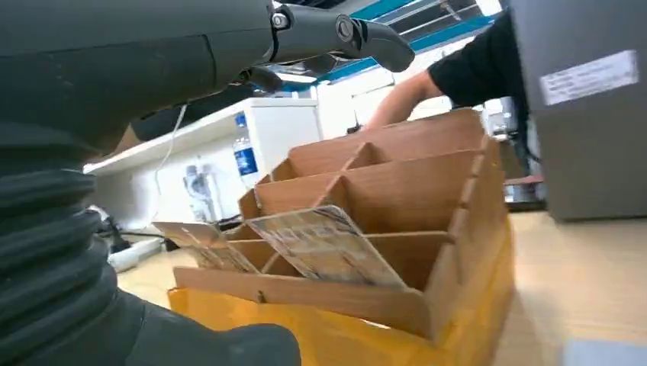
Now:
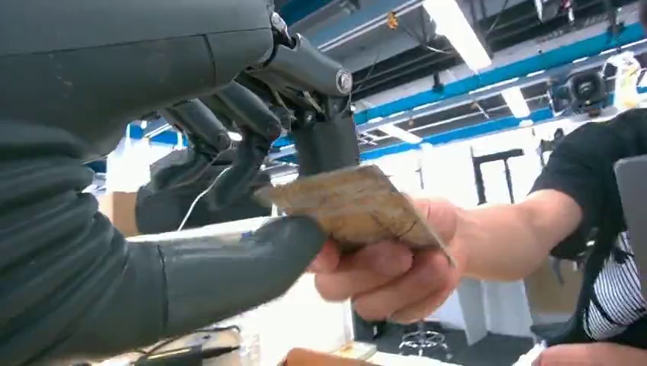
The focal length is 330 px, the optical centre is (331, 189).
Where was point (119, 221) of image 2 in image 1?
hidden
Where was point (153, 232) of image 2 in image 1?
[150, 139]
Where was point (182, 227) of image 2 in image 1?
[177, 127]
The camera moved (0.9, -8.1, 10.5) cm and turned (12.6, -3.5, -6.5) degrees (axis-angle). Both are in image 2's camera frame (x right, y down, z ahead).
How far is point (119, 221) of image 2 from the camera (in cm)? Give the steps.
Match in image 1: hidden, so can't triangulate
Depth by eye ~ 76.3 cm
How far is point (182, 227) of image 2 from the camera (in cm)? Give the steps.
Match in image 1: (177, 127)
Lens distortion: small
With the camera's turn undone = (177, 127) rotated by (-12.6, 3.5, 6.5) degrees = (207, 186)
Shift in y = 186 - 227 = -41 px
Pixels from centre = 186 - 189 = -3 px
Depth = (focal length * move down - pixels from centre * move ahead) / shift = (330 * (-8.1) - (-3) * 10.5) / (-41) = (-2673 - (-31.5)) / (-41) = -2641.5 / (-41) = 64.4 cm
